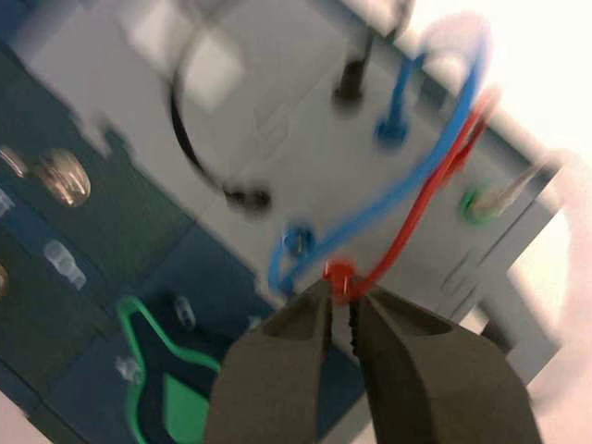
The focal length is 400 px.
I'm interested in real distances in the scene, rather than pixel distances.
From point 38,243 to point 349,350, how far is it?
0.449 feet

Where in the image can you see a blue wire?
(428,158)

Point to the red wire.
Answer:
(418, 199)

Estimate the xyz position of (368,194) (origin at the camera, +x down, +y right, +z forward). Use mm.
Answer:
(-11, 30, 159)

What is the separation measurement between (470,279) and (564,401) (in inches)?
5.96

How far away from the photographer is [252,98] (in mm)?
163

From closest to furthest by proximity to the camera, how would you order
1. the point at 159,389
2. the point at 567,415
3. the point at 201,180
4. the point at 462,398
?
1. the point at 462,398
2. the point at 159,389
3. the point at 201,180
4. the point at 567,415

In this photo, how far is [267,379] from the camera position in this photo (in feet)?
0.236

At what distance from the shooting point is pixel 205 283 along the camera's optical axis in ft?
0.538

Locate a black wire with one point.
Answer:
(182, 139)

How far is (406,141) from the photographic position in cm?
15.7

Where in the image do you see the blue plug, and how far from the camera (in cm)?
(298, 242), 16.0 cm

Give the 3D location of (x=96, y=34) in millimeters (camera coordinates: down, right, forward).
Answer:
(-79, -84, 169)

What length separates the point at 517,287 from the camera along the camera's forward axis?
153 mm

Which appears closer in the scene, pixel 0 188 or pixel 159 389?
pixel 159 389

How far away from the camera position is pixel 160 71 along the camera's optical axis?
167 mm

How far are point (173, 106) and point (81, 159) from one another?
0.146ft

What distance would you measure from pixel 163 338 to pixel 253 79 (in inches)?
4.21

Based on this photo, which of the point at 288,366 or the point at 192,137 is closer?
the point at 288,366

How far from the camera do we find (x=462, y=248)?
155mm

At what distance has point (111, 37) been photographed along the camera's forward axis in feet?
0.553
